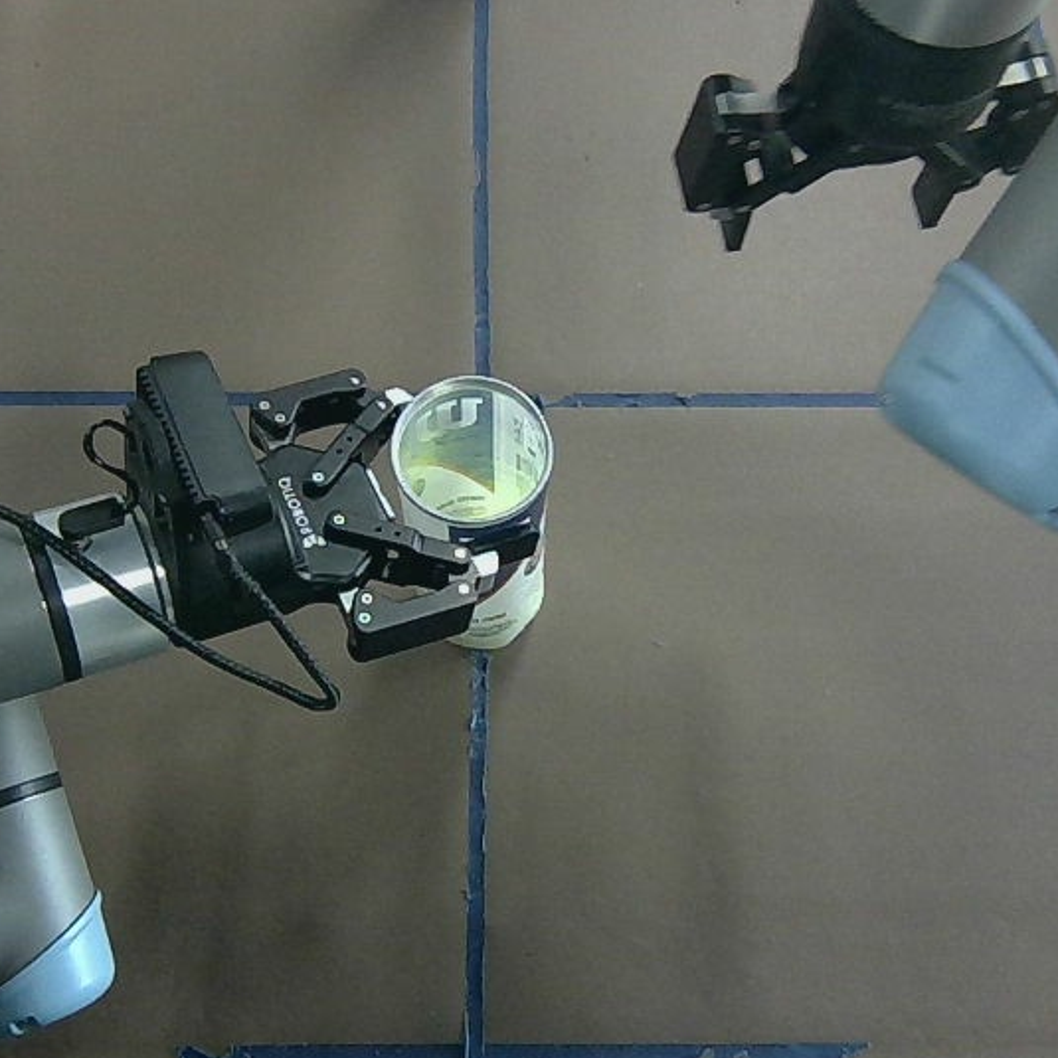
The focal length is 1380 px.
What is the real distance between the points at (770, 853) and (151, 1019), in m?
0.359
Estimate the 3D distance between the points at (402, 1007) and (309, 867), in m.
0.094
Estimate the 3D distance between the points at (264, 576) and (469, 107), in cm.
50.3
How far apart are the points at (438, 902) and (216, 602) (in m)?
0.269
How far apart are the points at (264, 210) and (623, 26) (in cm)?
30.0
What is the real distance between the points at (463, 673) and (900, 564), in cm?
28.0
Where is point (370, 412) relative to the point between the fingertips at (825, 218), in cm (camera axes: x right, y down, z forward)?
-21.4, 8.5, 3.6
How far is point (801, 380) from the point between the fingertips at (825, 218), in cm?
27.0
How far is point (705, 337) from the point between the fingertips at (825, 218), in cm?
27.6
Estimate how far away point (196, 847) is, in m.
0.795
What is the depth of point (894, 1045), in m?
0.760
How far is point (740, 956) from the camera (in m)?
0.780
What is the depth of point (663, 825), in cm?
79.8
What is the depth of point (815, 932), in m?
0.785
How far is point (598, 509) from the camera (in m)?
0.873
